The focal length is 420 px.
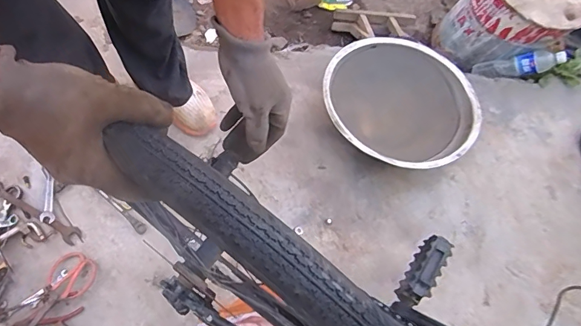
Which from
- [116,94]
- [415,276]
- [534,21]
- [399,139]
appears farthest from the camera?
[534,21]

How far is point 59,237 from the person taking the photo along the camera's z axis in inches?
35.48

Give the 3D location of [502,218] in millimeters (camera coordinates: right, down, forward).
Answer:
(493, 132, 1122)

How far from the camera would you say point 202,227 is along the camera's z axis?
0.936ft

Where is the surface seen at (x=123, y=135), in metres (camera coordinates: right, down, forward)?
(-0.126, -0.021, 0.295)

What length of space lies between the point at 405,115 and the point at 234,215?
887 mm

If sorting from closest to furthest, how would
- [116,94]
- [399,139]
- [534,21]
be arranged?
[116,94], [399,139], [534,21]

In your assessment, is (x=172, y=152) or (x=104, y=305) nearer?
(x=172, y=152)

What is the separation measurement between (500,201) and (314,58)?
0.613 metres

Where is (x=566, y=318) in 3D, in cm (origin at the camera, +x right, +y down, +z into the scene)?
(57.7, 33.3, 103.7)

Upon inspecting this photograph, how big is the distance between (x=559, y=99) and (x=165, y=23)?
3.478 ft

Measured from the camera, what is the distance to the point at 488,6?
1.245 m

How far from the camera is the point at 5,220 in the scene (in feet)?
2.876

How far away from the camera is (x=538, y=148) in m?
1.188

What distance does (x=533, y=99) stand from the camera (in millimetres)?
1256

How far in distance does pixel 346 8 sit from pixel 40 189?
1145mm

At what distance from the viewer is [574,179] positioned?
3.799 feet

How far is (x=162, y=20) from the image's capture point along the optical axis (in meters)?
0.811

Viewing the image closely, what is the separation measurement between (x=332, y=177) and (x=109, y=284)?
0.598 m

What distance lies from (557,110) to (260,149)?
103.6cm

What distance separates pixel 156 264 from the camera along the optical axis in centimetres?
91.8

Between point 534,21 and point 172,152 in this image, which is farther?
point 534,21

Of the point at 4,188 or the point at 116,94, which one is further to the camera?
the point at 4,188
